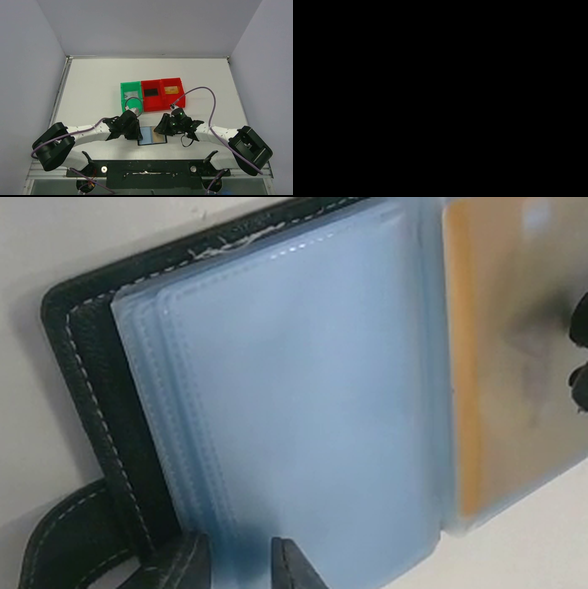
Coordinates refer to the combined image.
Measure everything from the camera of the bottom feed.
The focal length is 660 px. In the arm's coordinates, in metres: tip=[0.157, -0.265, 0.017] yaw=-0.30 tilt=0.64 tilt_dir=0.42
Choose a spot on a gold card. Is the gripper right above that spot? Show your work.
Gold card: at (535, 335)
Where the gripper would land: (236, 544)
Gap right in the image ~ 0.084 m
Gap up in the image ~ 0.037 m
Image right, in the arm's axes = (cos(yaw), sin(yaw)) = (cos(-0.30), sin(-0.30)) = (0.955, -0.296)
Image up, in the arm's axes = (-sin(yaw), cos(yaw)) = (0.296, 0.955)
Move = gap right * image right + gap up * image up = 0.084 * (0.955, -0.296) + 0.037 * (0.296, 0.955) = (0.091, 0.010) m
Goal = tip + move = (0.157, -0.265) + (0.091, 0.010) = (0.248, -0.255) m
Length of the move = sqrt(0.091**2 + 0.010**2) = 0.092 m
Lined up (within 0.02 m)? 0.092 >= 0.02, so no
